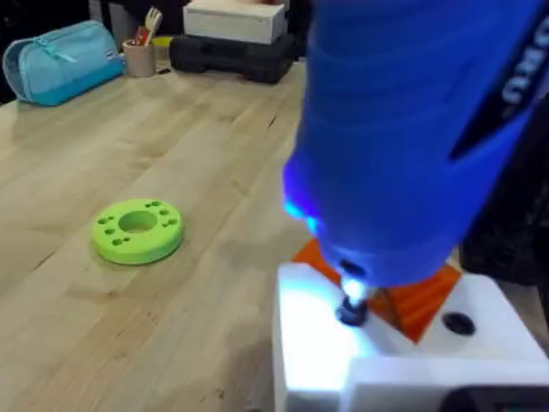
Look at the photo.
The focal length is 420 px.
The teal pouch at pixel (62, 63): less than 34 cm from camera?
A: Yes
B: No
B: No
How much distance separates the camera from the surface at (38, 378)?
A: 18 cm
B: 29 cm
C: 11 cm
B: 29 cm
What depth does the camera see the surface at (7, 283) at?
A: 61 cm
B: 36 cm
B: 36 cm
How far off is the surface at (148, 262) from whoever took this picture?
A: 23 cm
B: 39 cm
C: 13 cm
B: 39 cm
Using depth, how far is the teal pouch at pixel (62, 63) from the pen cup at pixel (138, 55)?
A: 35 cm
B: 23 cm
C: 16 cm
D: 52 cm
C: 16 cm
